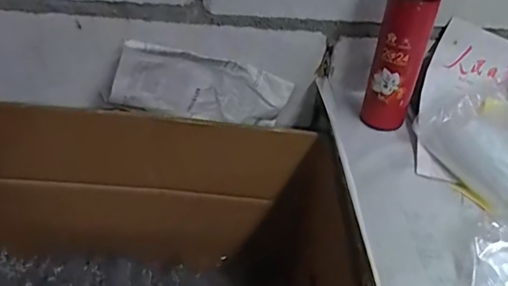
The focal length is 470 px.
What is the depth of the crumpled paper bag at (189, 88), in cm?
73.8
